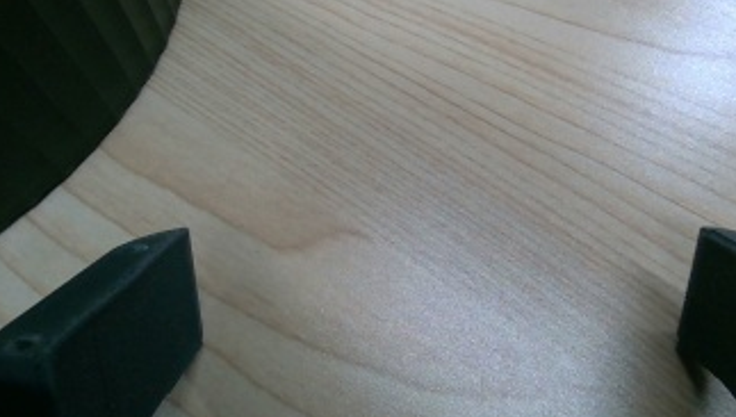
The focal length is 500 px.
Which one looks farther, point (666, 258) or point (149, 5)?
point (149, 5)

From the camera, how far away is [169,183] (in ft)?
0.377

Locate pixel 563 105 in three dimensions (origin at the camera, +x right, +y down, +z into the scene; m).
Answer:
(0.048, -0.025, 0.118)

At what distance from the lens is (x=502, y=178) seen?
10.9 cm

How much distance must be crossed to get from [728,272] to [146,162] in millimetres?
117

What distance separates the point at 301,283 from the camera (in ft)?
0.333

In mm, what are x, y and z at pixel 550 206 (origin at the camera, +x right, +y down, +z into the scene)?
(40, 0, 106)

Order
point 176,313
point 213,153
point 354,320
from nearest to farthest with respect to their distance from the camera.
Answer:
1. point 176,313
2. point 354,320
3. point 213,153

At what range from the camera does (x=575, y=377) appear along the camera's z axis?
0.293ft

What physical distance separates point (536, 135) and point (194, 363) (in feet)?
0.289

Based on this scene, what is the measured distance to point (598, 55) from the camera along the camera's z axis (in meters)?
0.124

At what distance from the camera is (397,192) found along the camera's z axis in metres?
0.110

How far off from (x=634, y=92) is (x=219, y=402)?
116 millimetres

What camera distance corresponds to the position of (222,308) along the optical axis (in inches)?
3.95

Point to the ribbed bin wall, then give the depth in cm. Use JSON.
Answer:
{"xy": [28, 67], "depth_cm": 9.7}

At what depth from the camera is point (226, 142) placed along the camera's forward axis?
119 mm

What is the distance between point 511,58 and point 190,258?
92 mm
